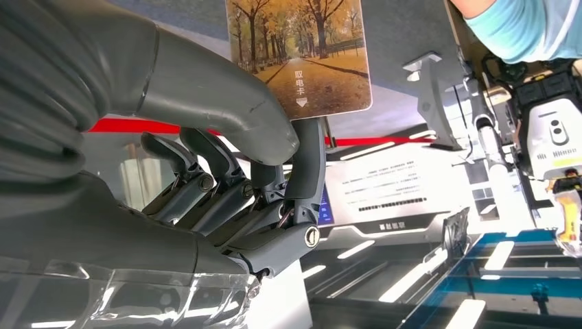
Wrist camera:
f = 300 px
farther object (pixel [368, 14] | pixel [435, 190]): pixel [435, 190]
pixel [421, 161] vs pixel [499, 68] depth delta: 5.7 meters
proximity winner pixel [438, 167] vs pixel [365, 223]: pixel [438, 167]
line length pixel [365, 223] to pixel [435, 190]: 2.1 meters
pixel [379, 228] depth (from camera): 8.1 meters
